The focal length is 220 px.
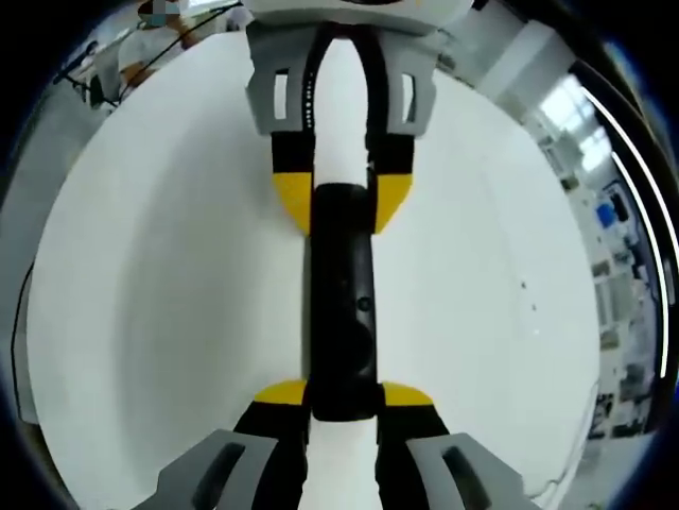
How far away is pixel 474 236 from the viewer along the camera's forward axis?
202 millimetres

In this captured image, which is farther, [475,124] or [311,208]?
[475,124]

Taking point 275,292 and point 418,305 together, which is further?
point 418,305

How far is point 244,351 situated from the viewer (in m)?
0.122

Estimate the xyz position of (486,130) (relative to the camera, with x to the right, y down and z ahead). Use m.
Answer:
(0.310, -0.302, 0.330)

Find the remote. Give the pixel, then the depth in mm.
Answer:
[342, 303], 123 mm

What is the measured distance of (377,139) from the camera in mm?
100

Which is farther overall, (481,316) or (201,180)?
(481,316)

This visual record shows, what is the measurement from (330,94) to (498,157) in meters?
0.310

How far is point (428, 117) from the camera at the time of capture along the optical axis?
8.9cm

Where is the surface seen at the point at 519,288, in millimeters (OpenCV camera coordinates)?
(211, 19, 203)

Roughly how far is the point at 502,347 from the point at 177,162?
356 mm

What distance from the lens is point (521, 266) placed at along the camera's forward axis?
0.711 ft

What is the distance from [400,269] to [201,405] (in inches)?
6.73

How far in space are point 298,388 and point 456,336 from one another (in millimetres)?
135

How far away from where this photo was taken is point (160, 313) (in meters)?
0.112

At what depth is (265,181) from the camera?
16.0 centimetres

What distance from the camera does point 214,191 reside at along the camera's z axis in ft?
0.480
